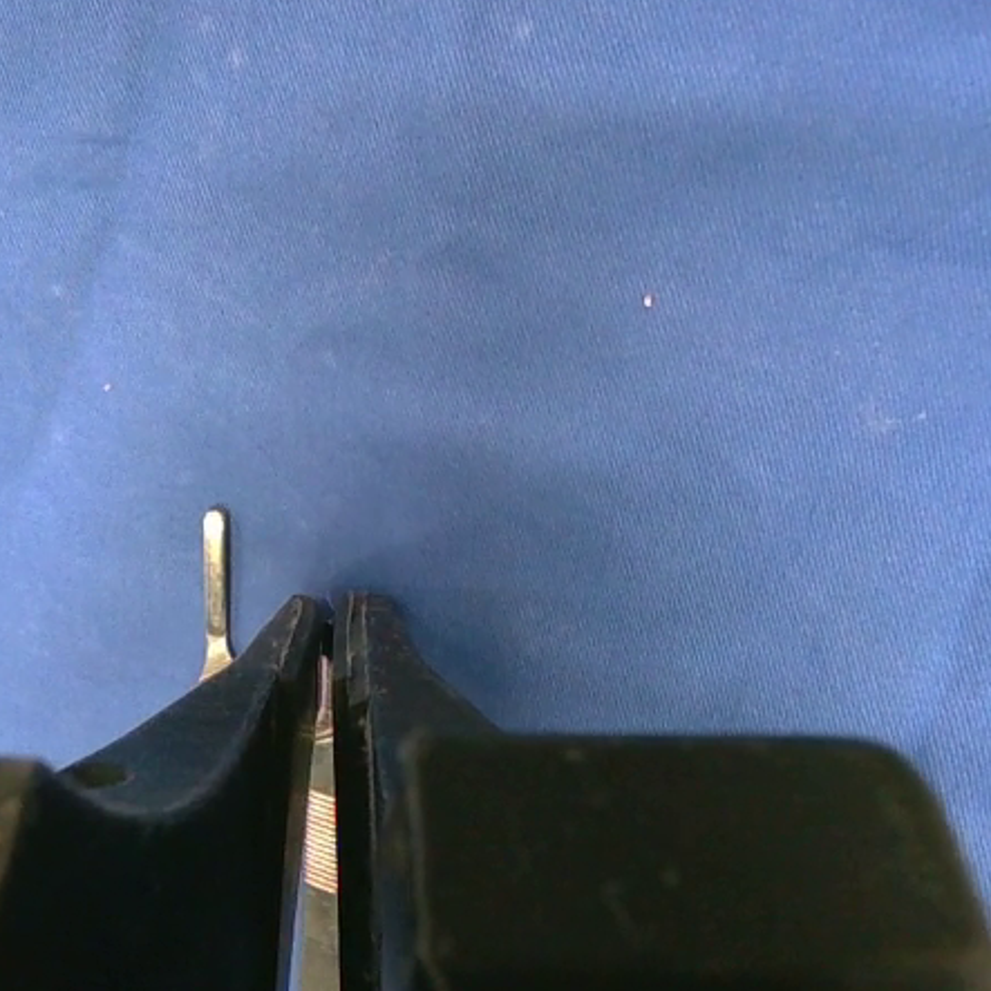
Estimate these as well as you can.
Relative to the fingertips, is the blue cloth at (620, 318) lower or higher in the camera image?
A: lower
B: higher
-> B
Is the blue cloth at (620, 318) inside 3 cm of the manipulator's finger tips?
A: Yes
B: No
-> B
